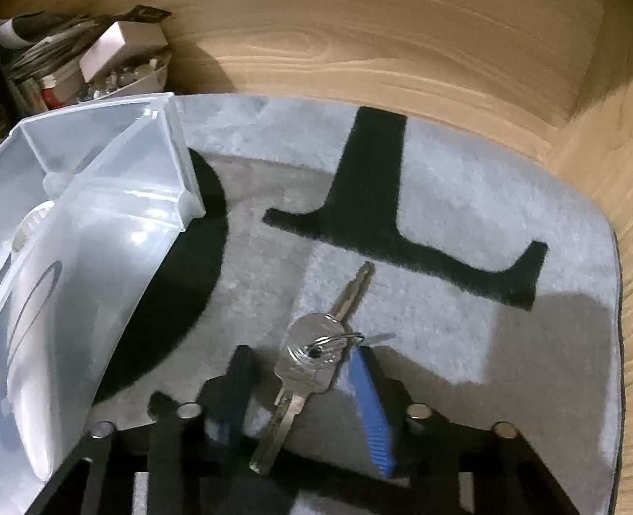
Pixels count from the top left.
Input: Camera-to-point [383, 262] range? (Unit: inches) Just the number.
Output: 5.5
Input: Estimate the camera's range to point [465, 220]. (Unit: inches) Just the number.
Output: 6.2
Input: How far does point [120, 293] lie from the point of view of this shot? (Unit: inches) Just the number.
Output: 4.8
